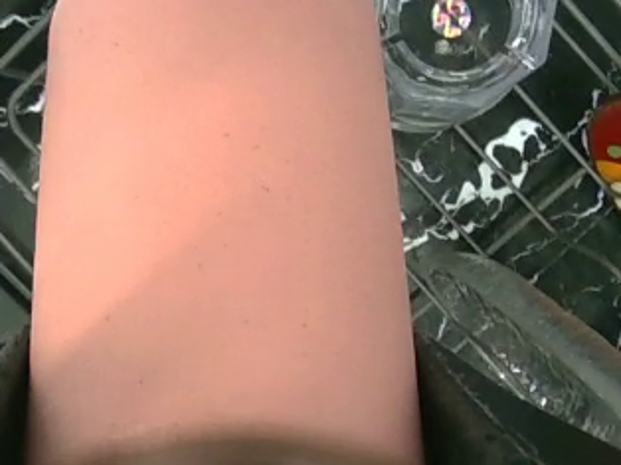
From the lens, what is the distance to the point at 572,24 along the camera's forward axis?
14.89 inches

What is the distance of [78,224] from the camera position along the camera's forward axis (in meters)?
0.120

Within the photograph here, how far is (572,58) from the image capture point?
14.96 inches

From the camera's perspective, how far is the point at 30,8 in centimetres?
37.2

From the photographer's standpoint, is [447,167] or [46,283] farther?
[447,167]

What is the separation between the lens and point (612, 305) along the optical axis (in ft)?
1.295

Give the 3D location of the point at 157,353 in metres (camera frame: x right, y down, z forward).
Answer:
(-0.021, 0.016, 0.103)

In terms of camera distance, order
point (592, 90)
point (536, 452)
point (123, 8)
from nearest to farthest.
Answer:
point (536, 452)
point (123, 8)
point (592, 90)

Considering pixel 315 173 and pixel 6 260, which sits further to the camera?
pixel 6 260

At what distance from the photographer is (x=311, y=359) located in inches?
4.21

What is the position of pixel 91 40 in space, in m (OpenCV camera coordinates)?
(-0.040, -0.035, 0.139)

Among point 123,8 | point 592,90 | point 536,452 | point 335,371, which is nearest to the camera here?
point 536,452

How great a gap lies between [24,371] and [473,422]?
0.222 feet

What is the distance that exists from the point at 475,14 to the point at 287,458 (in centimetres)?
20.5

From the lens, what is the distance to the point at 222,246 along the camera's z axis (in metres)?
0.111

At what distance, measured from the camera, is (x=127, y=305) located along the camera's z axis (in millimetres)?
108

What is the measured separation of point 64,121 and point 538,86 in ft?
0.963

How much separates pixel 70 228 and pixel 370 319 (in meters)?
0.049

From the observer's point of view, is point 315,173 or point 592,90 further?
point 592,90

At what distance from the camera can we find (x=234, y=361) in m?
0.103

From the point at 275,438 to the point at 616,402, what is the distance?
0.213m

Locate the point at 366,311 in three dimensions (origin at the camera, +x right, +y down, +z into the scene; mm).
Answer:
(8, 12, 118)
